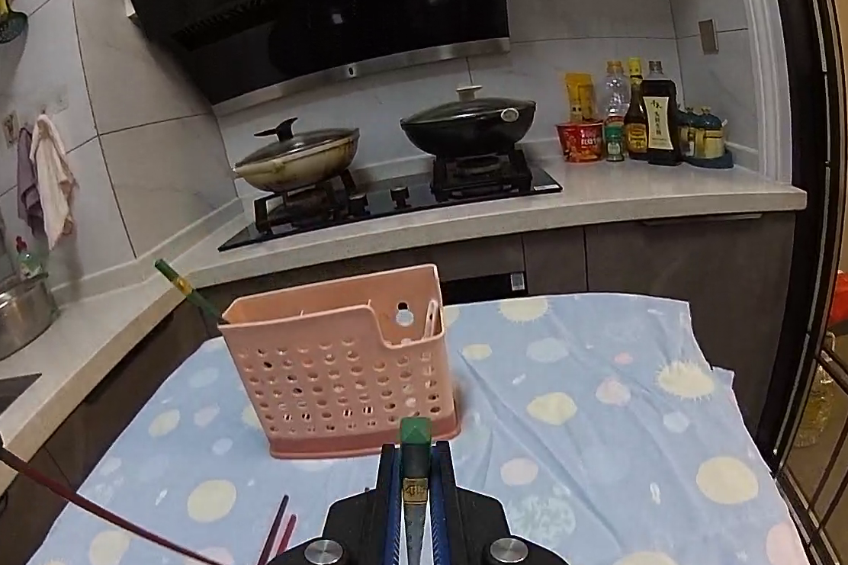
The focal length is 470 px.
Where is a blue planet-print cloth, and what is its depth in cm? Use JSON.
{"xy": [615, 448], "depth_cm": 36.3}
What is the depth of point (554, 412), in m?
0.42
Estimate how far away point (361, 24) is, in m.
1.02
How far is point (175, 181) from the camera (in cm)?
106.5
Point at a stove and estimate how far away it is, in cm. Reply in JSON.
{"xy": [492, 176], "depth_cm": 100.5}
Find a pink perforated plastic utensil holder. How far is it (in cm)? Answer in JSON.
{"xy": [339, 358], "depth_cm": 37.3}
